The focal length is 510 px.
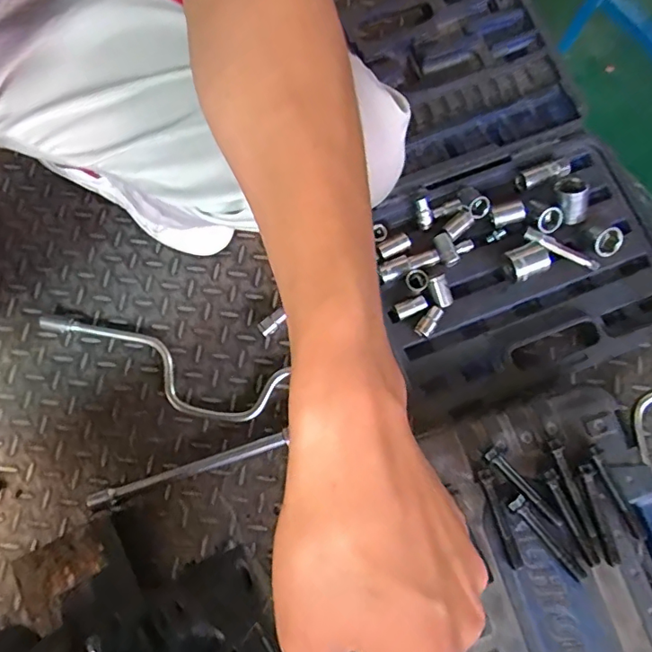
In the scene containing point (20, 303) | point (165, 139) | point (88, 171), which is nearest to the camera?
point (165, 139)

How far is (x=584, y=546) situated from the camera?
524 mm

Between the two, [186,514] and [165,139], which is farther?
[186,514]

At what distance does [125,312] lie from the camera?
0.66 meters

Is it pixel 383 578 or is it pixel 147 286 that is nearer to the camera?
pixel 383 578

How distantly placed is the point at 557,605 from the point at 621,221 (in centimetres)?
45.3

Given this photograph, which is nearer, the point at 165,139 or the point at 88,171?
the point at 165,139

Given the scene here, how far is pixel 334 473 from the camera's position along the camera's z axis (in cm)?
18.7

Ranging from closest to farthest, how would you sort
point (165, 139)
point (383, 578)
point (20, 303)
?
point (383, 578), point (165, 139), point (20, 303)

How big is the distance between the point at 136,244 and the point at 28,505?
0.34 meters

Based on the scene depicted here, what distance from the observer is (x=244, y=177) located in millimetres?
251

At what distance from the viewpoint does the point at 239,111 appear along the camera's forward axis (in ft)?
0.77

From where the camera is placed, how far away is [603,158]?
0.66 metres

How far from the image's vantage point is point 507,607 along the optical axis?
519 millimetres

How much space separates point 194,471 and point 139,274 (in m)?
0.26

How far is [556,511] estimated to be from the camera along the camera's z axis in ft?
1.74

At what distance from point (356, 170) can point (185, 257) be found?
48.1cm

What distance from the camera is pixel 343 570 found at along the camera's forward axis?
0.598ft

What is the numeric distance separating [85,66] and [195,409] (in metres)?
0.39

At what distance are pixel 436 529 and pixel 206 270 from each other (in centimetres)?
53.6

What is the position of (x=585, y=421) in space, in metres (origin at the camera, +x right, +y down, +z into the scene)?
(0.283, 0.104, 0.565)

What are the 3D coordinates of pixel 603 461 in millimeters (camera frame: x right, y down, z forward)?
(289, 140, 540)

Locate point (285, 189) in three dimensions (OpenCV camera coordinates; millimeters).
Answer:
(-18, -59, 219)
